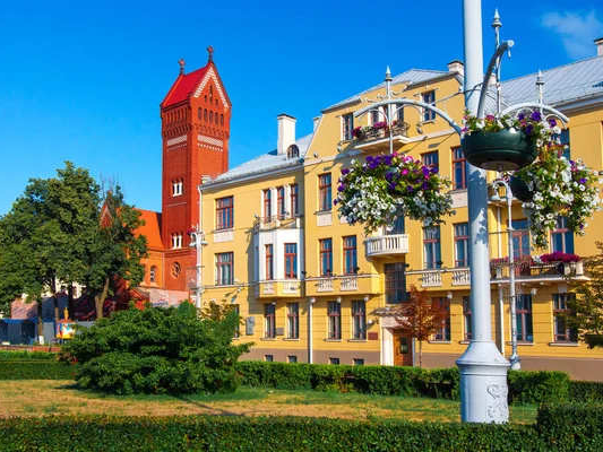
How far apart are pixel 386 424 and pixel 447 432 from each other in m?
0.82

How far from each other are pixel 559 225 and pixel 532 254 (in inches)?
62.3

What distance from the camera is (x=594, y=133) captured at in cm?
2879

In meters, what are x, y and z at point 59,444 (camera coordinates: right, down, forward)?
(-3.10, 2.80, 9.54)

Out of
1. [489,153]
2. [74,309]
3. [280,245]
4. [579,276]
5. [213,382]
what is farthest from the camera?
[74,309]

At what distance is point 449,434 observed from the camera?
8983mm

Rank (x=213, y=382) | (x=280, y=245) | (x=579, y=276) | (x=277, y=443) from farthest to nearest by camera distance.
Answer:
(x=280, y=245) → (x=579, y=276) → (x=213, y=382) → (x=277, y=443)

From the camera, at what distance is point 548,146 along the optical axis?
9.12 meters

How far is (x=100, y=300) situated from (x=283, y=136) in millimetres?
22026

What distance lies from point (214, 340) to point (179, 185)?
46.4 metres

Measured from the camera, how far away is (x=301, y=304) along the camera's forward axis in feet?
128

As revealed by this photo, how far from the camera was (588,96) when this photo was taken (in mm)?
28641

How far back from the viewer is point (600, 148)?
94.0ft

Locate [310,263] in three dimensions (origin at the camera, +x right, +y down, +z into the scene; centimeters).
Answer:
(47, 197, 3856)

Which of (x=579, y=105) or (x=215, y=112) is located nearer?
(x=579, y=105)

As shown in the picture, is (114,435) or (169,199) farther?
(169,199)

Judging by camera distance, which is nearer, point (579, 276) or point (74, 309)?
point (579, 276)

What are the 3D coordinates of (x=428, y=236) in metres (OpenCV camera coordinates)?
(5.76, 0.49, 33.69)

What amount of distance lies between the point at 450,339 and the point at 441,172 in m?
7.41

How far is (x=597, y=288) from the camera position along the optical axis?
23875 millimetres

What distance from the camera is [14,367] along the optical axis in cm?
3078

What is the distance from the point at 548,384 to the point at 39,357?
23786mm

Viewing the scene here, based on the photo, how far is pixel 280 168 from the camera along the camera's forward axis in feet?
135
